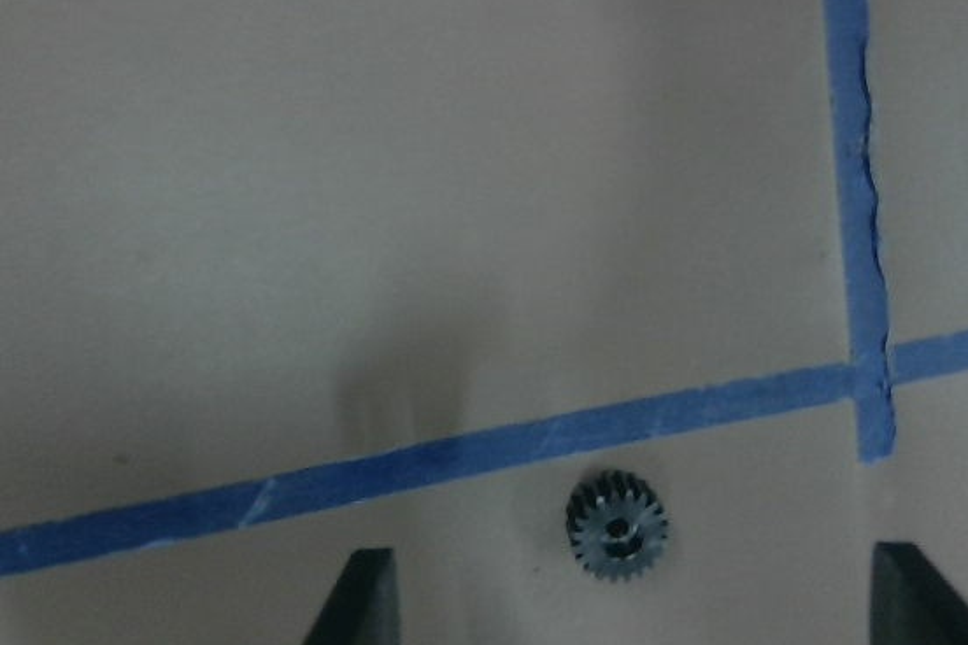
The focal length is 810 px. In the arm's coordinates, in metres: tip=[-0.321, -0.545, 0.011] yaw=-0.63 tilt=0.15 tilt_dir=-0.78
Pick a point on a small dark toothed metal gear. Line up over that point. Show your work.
Small dark toothed metal gear: pixel (618, 521)
Where the gripper would land: (608, 521)
Error right in the picture ≈ 0.003 m
Error up in the picture ≈ -0.002 m
Picture right, in the arm's axes = (cos(yaw), sin(yaw)) = (cos(-0.63), sin(-0.63)) = (0.808, -0.589)
Picture up, in the arm's axes = (-sin(yaw), cos(yaw)) = (0.589, 0.808)
Move = error right × picture right + error up × picture up = 0.003 × (0.808, -0.589) + (-0.002) × (0.589, 0.808) = (0.001, -0.003) m
Goal = tip + move = (-0.321, -0.545) + (0.001, -0.003) = (-0.320, -0.548) m
Length of the move = √(0.001² + (-0.003)²) = 0.003 m
Already lined up (within 0.02 m)? 0.003 < 0.02, so yes
